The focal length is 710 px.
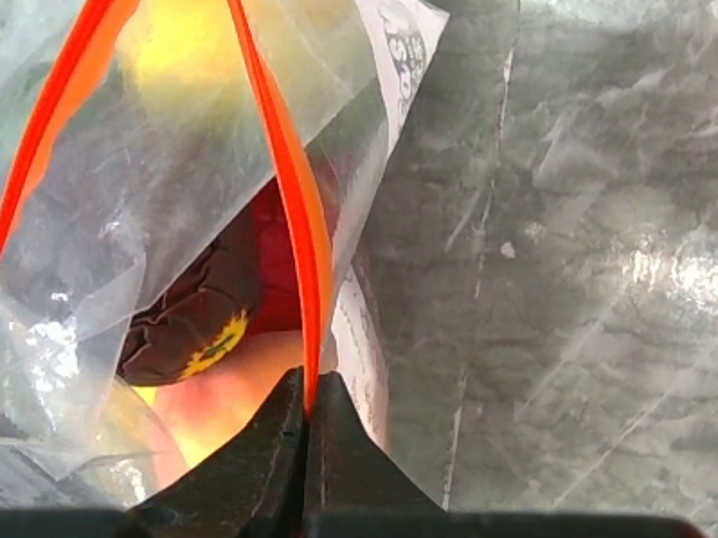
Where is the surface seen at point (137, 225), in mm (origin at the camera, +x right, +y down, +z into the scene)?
(-62, -12, 198)

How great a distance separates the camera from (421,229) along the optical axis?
0.25m

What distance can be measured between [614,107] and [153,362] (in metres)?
0.15

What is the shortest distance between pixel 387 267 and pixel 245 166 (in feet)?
0.27

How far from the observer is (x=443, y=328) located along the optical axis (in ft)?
0.83

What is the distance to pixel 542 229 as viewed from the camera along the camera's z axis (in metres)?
0.22

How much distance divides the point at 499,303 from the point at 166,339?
0.11 metres

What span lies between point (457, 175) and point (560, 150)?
36 millimetres

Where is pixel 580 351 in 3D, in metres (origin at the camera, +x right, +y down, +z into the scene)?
(0.069, 0.026, 0.223)

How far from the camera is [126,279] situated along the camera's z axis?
196mm

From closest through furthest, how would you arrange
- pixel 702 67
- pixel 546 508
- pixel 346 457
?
pixel 346 457
pixel 702 67
pixel 546 508

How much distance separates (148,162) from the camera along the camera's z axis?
20.2 cm

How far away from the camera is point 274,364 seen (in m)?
0.22

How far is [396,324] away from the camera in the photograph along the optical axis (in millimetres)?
267

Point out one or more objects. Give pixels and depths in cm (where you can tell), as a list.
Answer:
- orange-red zipper (267, 103)
- dark plum (189, 331): 20.7 cm
- red apple (274, 242): 21.9 cm

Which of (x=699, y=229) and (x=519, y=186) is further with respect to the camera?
(x=519, y=186)

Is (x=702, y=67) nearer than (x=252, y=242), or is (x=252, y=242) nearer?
(x=702, y=67)

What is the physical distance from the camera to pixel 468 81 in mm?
223
